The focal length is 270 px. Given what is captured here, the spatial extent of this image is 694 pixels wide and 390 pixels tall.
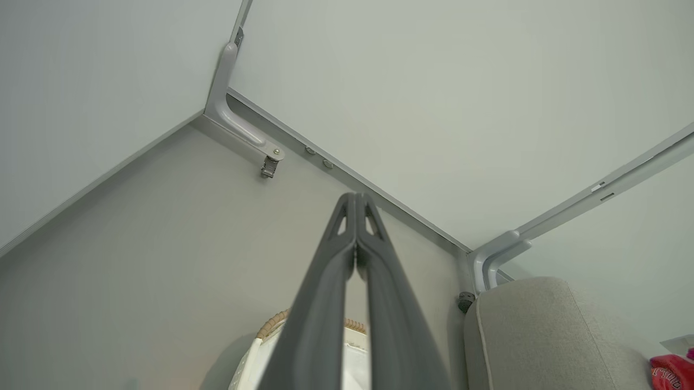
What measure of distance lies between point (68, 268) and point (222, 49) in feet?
1.464

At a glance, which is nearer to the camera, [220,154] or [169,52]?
[169,52]

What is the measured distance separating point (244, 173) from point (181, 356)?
15.60 inches

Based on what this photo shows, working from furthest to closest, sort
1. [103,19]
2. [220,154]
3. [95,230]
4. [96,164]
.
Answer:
[220,154] > [95,230] > [96,164] > [103,19]

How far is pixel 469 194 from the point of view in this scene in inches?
30.08

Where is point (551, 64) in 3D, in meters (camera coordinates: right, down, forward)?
(0.420, -0.251, 0.529)

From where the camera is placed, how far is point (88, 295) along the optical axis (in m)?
0.366

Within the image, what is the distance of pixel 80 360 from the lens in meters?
0.324

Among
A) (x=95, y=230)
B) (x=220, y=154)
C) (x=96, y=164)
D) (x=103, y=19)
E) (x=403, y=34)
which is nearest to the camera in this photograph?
(x=103, y=19)

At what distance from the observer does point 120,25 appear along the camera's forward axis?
0.871ft

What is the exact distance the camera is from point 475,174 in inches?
28.45

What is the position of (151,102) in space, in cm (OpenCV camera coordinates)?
(-30.5, -12.9, 40.1)

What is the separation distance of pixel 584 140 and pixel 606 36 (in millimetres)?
233

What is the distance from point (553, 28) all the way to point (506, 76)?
11.0 centimetres

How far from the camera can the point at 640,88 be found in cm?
52.2

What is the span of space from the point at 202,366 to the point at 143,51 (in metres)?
0.456

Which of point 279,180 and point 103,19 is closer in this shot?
point 103,19

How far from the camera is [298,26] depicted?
573 mm

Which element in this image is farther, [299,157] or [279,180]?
[299,157]

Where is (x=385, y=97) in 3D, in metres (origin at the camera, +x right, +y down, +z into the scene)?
(0.093, -0.214, 0.636)

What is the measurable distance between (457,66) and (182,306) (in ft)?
2.300

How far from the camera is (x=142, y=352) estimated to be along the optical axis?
1.202 feet

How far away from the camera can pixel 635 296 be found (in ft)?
2.933
